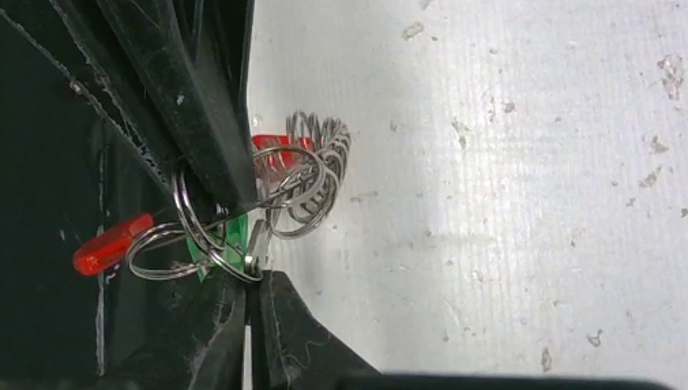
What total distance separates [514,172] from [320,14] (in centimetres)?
13.0

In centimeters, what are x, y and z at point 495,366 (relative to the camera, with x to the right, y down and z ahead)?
(7.0, 8.1, 28.9)

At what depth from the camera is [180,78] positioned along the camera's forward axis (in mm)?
115

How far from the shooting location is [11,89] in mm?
330

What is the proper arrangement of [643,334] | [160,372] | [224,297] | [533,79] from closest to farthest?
[160,372], [224,297], [643,334], [533,79]

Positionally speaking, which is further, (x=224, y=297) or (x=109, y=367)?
(x=109, y=367)

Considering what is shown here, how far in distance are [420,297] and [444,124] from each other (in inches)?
3.44

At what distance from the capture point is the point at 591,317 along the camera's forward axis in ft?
0.95

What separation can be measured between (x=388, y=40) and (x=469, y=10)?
43 millimetres

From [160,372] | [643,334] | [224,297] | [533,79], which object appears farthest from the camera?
[533,79]

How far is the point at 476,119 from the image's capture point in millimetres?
308

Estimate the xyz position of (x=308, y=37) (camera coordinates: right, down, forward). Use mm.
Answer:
(-20, -85, 322)

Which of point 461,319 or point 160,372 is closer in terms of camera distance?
point 160,372

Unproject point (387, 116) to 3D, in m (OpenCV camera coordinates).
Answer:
(0.021, -0.040, 0.311)

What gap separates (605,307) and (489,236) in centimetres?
6.0

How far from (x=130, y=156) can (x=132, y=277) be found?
6.8 cm

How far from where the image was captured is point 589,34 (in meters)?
0.31

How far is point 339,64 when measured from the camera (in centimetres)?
31.8

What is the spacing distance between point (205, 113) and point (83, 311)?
0.765ft

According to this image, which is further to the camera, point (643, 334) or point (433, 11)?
point (433, 11)

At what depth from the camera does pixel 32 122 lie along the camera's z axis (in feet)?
1.07

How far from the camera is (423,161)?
307 mm

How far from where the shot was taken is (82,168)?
319 millimetres
